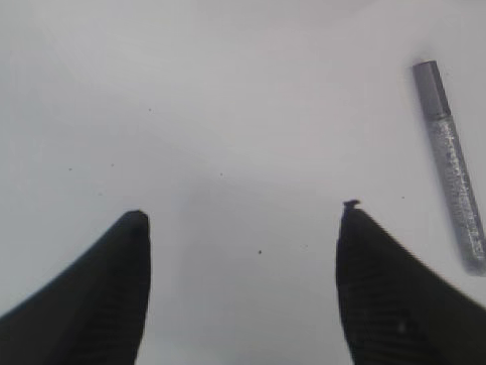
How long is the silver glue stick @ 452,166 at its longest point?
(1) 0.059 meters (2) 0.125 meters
2
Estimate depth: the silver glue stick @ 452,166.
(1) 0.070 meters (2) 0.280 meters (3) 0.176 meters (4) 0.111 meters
2
